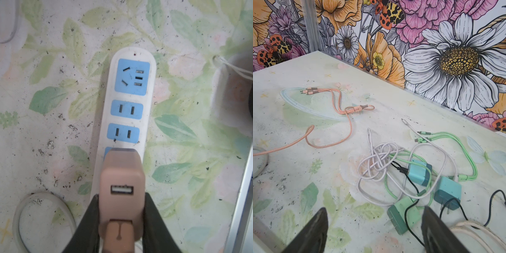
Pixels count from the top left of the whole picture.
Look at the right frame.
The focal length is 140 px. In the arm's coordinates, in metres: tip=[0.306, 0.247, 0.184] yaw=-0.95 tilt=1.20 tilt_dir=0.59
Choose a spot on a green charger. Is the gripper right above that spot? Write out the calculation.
Green charger: at (402, 216)
Going straight down, the gripper lands at: (364, 247)
Gap right in the image ≈ 0.061 m
Gap up in the image ≈ 0.035 m
Image right, in the arm's axes = (cos(yaw), sin(yaw)) = (cos(-0.95), sin(-0.95)) = (0.582, -0.813)
Image up, in the arm's axes = (-sin(yaw), cos(yaw)) = (0.813, 0.582)
Move = gap right × image right + gap up × image up = 0.061 × (0.582, -0.813) + 0.035 × (0.813, 0.582) = (0.064, -0.029) m
Target = tip + move = (0.306, 0.247) + (0.064, -0.029) = (0.370, 0.218) m
Distance to move = √(0.064² + (-0.029)²) = 0.070 m
Lined up (within 0.02 m)? 0.070 ≥ 0.02, so no
